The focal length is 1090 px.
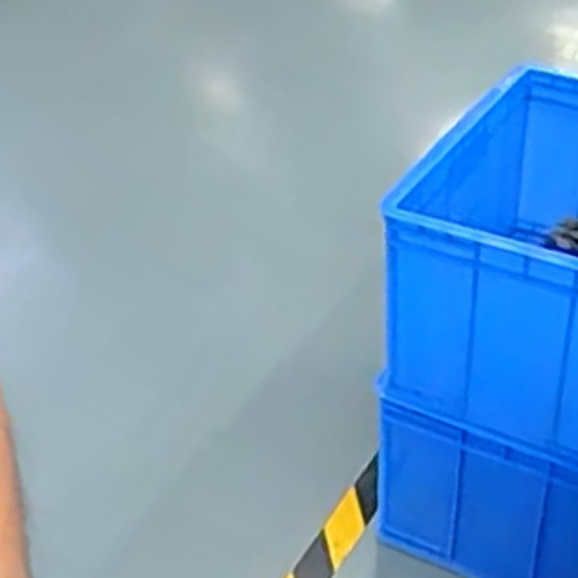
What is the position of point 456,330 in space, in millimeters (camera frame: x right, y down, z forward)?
(164, 40, 1065)

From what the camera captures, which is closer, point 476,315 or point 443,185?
point 476,315

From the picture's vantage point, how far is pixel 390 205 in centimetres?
100.0

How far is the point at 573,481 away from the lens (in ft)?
3.551

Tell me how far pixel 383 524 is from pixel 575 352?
1.212 feet

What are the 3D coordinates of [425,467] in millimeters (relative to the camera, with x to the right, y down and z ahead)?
(148, 193, 1185)

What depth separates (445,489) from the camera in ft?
3.887

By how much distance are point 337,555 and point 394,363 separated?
0.890ft

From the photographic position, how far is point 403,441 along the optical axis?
1184mm

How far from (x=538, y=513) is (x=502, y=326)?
22.2 centimetres

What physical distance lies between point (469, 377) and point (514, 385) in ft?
0.154

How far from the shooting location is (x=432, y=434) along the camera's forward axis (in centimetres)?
114.4

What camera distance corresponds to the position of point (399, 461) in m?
1.213

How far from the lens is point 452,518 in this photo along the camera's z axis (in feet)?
3.943

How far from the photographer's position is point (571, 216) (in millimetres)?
1330

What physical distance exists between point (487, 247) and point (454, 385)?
179 mm

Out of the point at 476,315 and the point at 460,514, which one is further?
the point at 460,514

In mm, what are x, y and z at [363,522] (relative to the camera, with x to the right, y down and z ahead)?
(88, 274, 1298)

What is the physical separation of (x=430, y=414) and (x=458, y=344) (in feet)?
0.308

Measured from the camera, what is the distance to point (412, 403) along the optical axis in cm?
113.6
